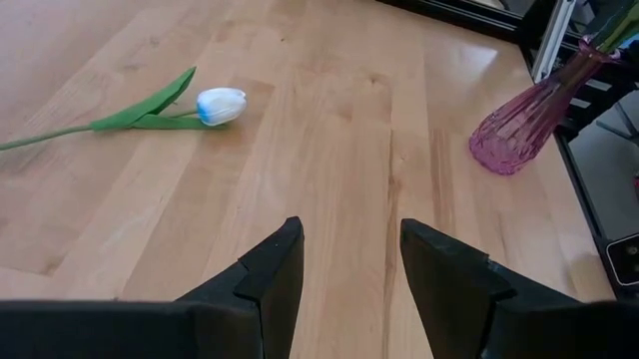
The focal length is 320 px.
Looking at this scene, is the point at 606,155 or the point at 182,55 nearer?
the point at 182,55

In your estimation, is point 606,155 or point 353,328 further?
point 606,155

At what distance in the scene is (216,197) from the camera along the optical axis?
27.7 centimetres

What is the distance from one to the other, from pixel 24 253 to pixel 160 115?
0.154 meters

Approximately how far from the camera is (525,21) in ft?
1.857

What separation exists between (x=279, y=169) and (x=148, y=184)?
0.113 meters

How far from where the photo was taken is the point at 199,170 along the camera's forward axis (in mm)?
289

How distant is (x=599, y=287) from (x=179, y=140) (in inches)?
16.94

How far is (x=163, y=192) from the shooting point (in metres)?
0.269

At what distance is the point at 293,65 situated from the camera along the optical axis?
0.405 meters

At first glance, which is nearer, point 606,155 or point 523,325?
point 523,325

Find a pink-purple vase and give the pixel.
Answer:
(524, 126)

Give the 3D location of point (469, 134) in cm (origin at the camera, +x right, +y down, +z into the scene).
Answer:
(18.5, -6.2, 40.5)

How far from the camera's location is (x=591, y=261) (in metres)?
0.329

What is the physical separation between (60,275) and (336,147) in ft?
0.826

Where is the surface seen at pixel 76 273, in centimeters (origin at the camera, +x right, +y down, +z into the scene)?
(-16.9, 6.2, 22.1)

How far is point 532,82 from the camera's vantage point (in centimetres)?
52.3

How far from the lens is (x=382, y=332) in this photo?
0.244m
